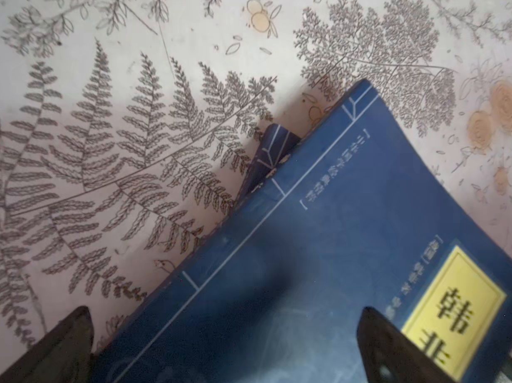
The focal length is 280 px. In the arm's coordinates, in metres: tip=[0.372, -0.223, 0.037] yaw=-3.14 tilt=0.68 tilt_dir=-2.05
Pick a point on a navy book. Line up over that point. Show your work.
Navy book: at (349, 234)
Going straight down, the gripper lands at: (213, 311)
Offset right in the picture ≈ 0.064 m
Offset up in the picture ≈ 0.024 m
Picture right, in the arm's axes = (cos(yaw), sin(yaw)) = (cos(-3.14), sin(-3.14)) = (-1.000, -0.002)
Picture up, in the arm's axes = (-sin(yaw), cos(yaw)) = (0.002, -1.000)
Move = offset right × picture right + offset up × picture up = 0.064 × (-1.000, -0.002) + 0.024 × (0.002, -1.000) = (-0.064, -0.024) m
Goal = tip + move = (0.372, -0.223) + (-0.064, -0.024) = (0.308, -0.247) m
Distance to move = √((-0.064)² + (-0.024)²) = 0.068 m
Lined up before moving (within 0.02 m)? 0.068 ≥ 0.02, so no
